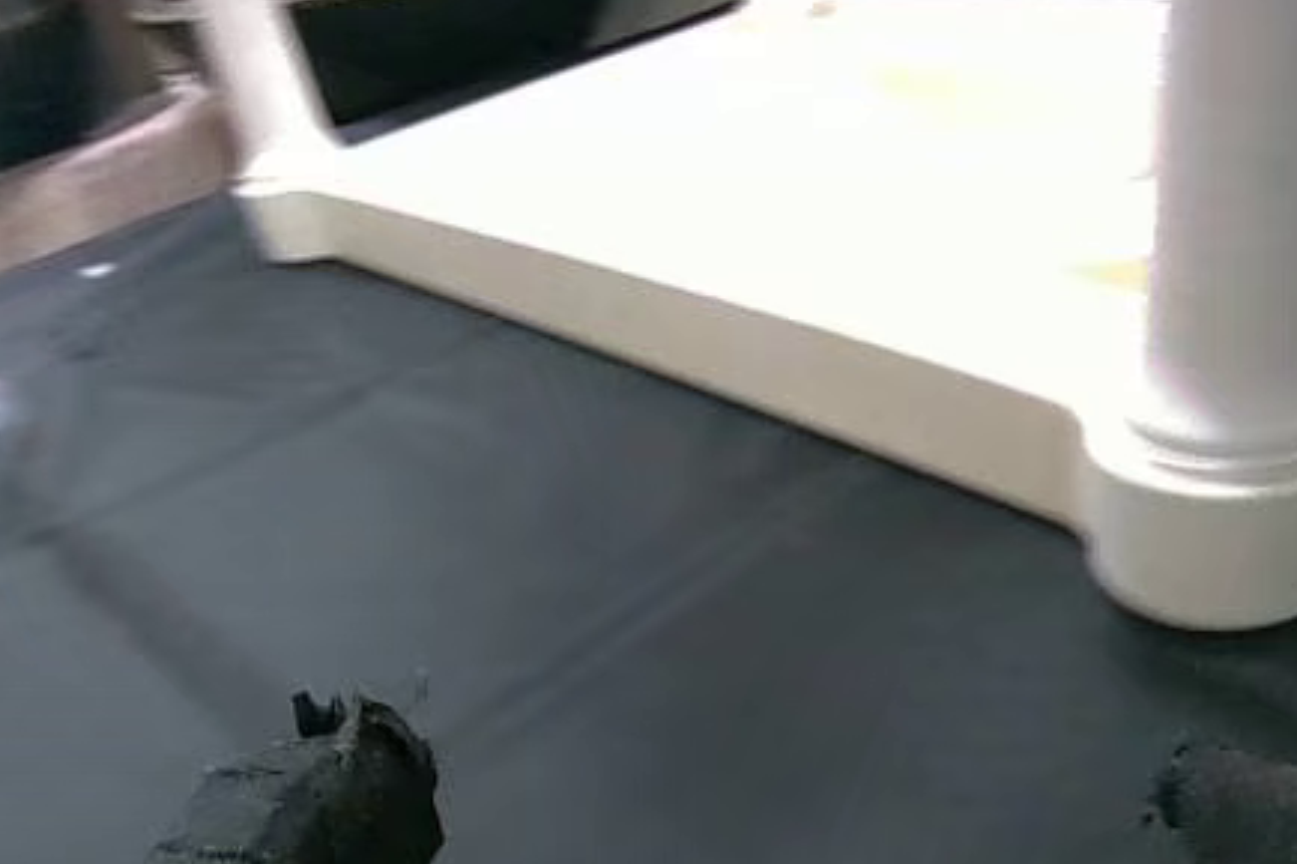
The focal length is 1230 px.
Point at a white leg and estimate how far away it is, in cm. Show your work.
Position in the image: (249, 37)
Edges: (220, 77), (303, 52)
Size in pixels = √((303 - 220)² + (77 - 52)²) = 87 px
Physical size ≈ 3.8 cm
Depth = focal length × physical size / size in pixels = 1230 × 3.8 / 87 = 53.7 cm
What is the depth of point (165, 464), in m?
0.39
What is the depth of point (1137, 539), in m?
0.24
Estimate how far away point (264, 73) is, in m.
0.54
